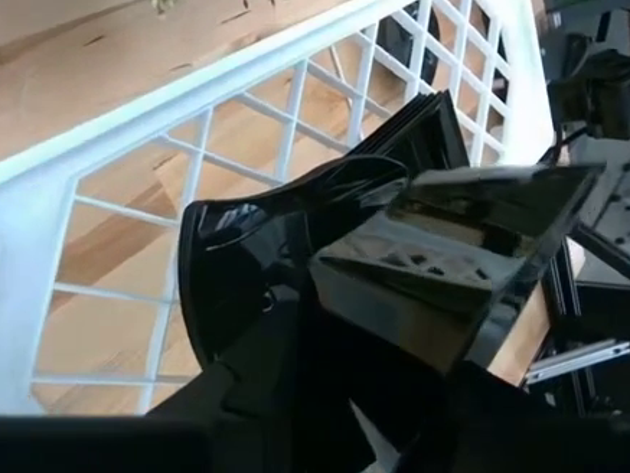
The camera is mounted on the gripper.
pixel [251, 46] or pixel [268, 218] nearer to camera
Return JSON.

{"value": "pixel [268, 218]"}

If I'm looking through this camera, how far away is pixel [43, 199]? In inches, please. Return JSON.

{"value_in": 4.7}

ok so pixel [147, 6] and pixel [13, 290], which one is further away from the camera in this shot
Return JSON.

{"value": "pixel [147, 6]"}

